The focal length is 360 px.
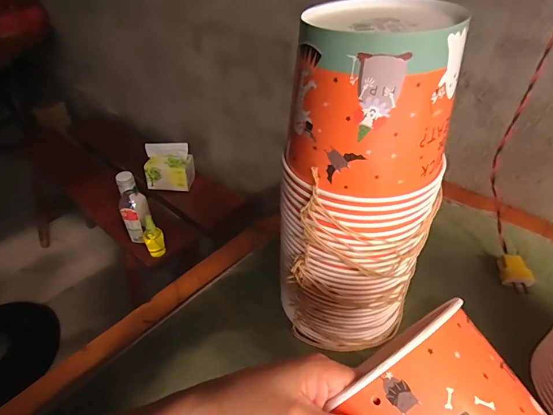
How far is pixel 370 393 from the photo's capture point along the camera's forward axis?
0.757 feet

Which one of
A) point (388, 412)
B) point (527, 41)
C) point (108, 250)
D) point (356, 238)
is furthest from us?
point (108, 250)

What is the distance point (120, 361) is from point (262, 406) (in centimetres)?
31.4

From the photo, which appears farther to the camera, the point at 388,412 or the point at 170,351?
the point at 170,351

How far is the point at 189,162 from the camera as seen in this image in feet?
3.50

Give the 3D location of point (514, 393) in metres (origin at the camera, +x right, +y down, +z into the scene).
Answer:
(0.150, 0.118, 0.243)

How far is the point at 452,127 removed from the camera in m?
0.73

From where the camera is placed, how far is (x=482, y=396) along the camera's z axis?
23.0 centimetres

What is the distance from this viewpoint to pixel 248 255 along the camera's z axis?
612 mm

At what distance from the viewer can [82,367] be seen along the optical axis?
46.2 cm

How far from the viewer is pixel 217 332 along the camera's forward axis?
49.8 cm

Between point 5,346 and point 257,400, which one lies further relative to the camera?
point 5,346

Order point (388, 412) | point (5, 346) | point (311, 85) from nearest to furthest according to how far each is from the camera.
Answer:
point (388, 412) → point (311, 85) → point (5, 346)

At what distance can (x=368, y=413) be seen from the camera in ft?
0.75

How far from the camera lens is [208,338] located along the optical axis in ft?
1.61

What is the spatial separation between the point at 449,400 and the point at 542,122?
0.57 meters

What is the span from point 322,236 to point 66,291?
4.475 feet

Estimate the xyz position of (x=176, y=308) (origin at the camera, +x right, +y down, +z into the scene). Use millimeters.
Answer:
(-150, 151, 528)

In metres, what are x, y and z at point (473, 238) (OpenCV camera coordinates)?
(0.332, 0.052, 0.643)

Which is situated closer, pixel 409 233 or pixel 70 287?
pixel 409 233

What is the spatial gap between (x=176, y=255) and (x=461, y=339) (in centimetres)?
78.4

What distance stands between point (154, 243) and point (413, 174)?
0.72 meters
